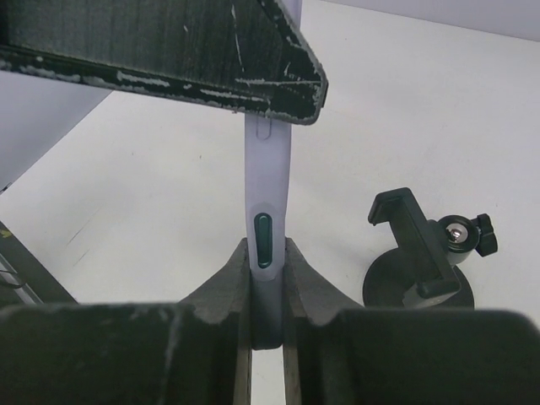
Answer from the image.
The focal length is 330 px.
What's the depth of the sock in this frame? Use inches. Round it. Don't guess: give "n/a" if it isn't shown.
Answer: n/a
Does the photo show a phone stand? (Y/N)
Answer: Y
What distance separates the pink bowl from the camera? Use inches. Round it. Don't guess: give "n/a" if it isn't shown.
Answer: n/a
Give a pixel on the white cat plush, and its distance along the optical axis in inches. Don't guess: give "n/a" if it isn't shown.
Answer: n/a
